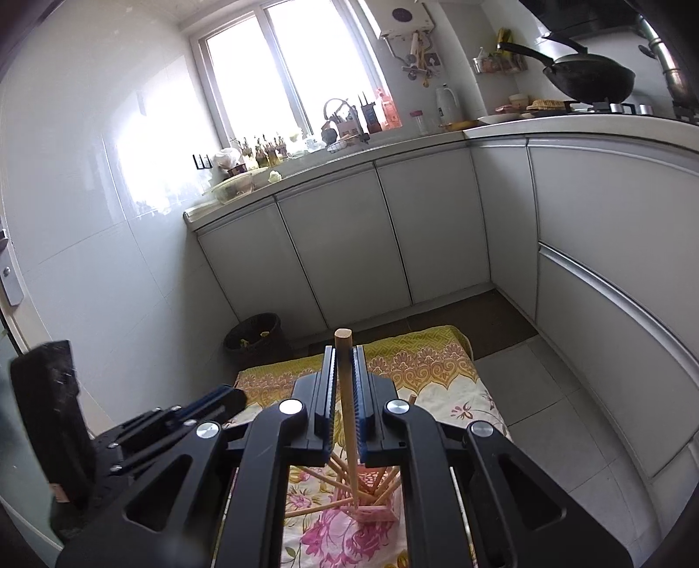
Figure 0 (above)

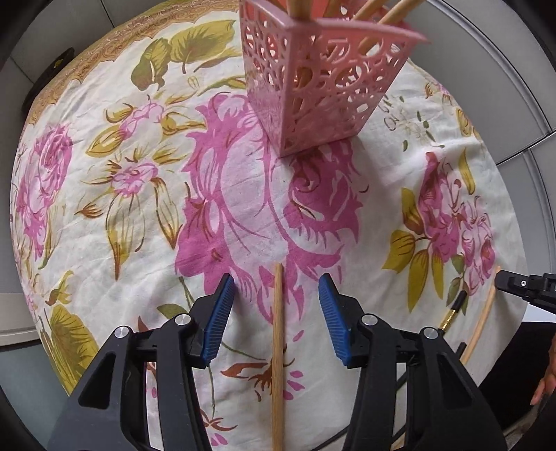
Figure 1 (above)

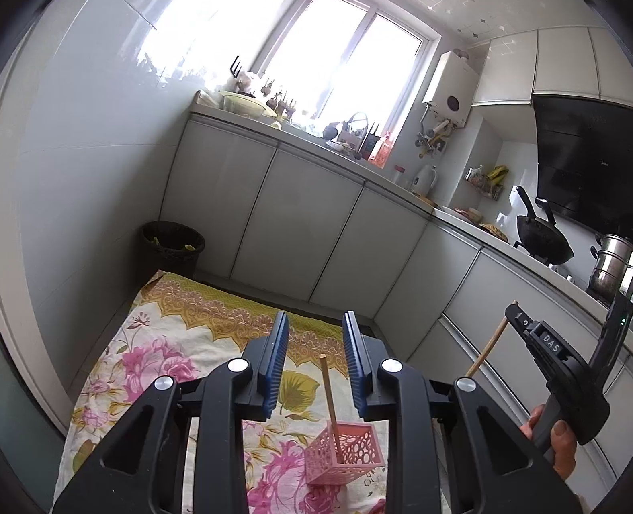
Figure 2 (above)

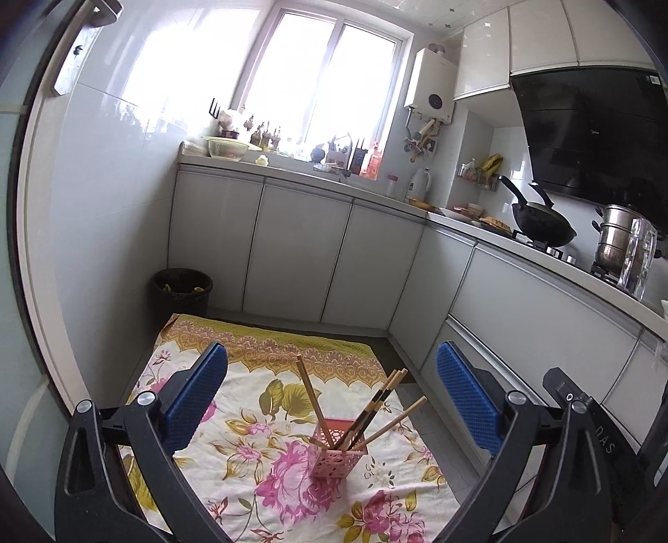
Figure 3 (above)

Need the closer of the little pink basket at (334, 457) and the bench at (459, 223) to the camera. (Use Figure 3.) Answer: The little pink basket.
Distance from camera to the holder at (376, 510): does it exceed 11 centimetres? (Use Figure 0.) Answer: Yes.
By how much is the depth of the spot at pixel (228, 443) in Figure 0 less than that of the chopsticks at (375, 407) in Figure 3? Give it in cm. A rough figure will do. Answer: 29 centimetres.
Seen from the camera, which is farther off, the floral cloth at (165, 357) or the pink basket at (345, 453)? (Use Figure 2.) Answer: The floral cloth.
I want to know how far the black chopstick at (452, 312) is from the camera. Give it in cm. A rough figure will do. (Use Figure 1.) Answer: 12 centimetres.
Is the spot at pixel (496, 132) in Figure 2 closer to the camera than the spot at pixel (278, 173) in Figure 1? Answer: No.
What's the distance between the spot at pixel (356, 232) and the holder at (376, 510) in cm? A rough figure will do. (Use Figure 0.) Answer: 94 centimetres.
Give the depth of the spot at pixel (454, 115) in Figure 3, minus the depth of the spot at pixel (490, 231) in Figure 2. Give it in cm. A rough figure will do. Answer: 33 centimetres.
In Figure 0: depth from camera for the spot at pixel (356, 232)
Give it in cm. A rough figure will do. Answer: 105 centimetres.
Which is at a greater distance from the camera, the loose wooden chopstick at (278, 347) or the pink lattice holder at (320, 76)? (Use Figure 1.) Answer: The loose wooden chopstick.
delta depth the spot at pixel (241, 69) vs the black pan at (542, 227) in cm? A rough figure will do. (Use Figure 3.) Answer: 51 centimetres.
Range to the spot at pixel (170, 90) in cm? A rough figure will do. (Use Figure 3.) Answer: 56 centimetres.
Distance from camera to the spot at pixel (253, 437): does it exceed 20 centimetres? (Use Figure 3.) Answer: Yes.
